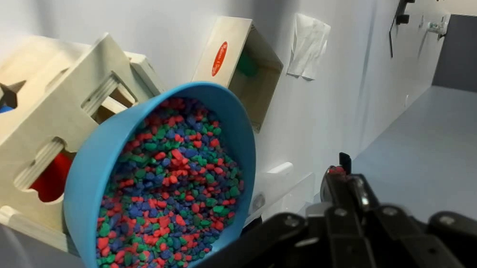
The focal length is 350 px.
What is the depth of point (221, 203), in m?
0.315
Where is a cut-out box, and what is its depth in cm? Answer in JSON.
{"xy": [38, 134], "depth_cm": 21.5}
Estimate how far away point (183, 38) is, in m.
0.469
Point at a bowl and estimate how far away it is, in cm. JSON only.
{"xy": [87, 172], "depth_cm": 19.6}
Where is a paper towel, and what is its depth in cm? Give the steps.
Location: (309, 48)
Endpoints: (299, 77), (314, 17)
Span in the image = sqrt((314 - 299)^2 + (77 - 17)^2) = 62 px
Physical span: about 13.6 cm
Depth = focal length * physical span / span in the image = 350 * 13.6 / 62 = 76.8 cm
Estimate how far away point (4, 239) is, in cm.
32.8
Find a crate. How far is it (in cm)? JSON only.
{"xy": [234, 34], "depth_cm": 49.9}
